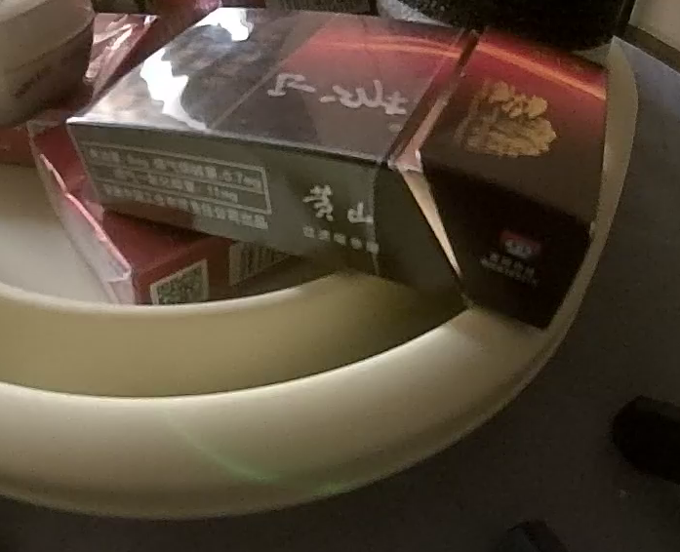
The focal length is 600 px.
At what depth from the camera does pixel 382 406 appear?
7.3 cm

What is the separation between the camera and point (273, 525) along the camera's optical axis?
105 millimetres

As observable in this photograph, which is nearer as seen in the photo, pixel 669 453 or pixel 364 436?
pixel 364 436

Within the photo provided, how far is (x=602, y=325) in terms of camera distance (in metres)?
0.147

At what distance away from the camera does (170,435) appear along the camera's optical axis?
0.065m

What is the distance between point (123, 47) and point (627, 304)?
0.148 m

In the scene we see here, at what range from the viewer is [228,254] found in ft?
0.333

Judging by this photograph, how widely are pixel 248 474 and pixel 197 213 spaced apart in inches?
1.75

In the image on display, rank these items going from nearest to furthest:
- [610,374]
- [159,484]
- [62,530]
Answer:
[159,484] → [62,530] → [610,374]

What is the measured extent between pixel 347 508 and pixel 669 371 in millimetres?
96

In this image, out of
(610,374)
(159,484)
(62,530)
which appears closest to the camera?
(159,484)

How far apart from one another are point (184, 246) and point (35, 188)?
53mm

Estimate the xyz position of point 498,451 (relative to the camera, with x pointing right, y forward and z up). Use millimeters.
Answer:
(35, 122, -36)

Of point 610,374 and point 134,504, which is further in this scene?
point 610,374

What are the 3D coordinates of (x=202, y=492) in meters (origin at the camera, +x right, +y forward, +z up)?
(-0.016, 0.066, -0.026)

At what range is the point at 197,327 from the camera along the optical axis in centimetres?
8.2

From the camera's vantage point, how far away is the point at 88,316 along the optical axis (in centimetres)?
7.8

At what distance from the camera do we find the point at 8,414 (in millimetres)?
61

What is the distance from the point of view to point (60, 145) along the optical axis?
4.37 inches

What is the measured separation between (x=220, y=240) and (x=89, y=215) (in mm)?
25

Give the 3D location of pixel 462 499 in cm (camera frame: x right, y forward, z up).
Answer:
(2.6, 11.4, -4.4)

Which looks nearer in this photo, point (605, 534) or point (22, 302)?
point (22, 302)

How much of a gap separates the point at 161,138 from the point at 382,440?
0.178ft
